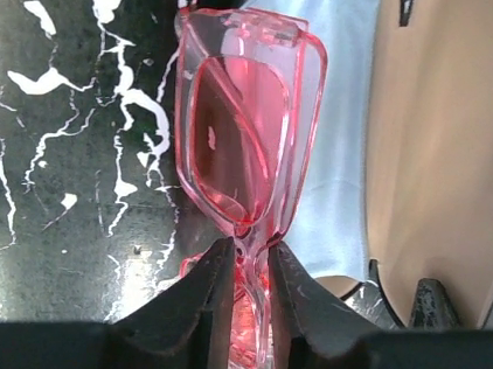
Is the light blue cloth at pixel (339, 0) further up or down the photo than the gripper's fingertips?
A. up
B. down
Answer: A.
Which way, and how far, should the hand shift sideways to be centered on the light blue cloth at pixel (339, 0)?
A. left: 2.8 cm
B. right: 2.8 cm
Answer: B.
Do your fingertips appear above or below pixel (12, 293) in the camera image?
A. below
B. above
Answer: B.
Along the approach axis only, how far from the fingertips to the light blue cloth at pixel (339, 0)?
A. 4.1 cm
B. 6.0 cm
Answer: B.
